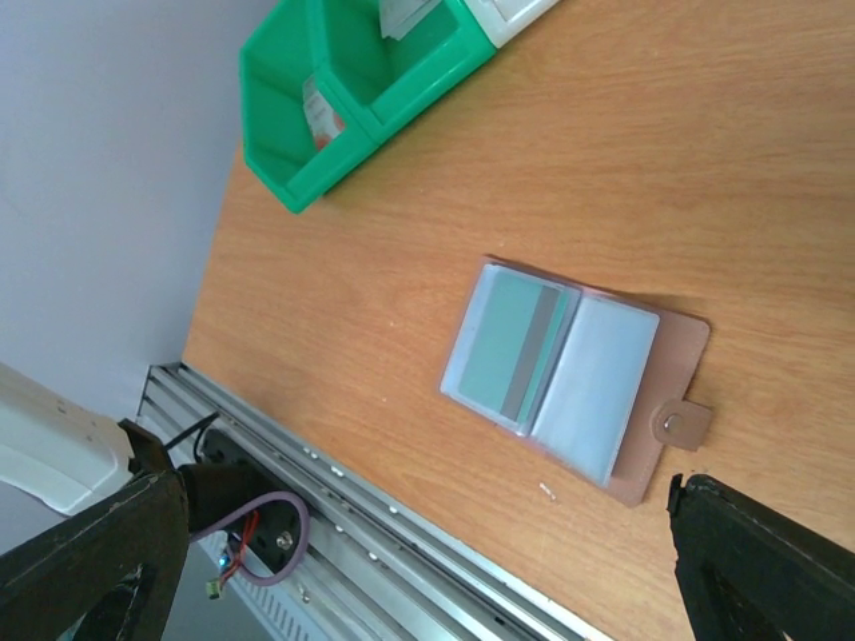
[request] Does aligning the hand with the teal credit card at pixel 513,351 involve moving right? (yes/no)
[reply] Yes.
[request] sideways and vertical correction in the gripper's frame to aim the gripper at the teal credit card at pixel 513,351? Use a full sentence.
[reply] The in-plane displacement from the gripper axis to the teal credit card at pixel 513,351 amounts to 54 mm to the right and 91 mm down.
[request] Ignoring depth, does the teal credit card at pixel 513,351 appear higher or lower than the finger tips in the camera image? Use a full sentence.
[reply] In the camera image, the teal credit card at pixel 513,351 appears higher than the finger tips.
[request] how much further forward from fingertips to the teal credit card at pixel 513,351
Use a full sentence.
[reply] The approach-axis offset between the TCP and the teal credit card at pixel 513,351 is 217 mm.
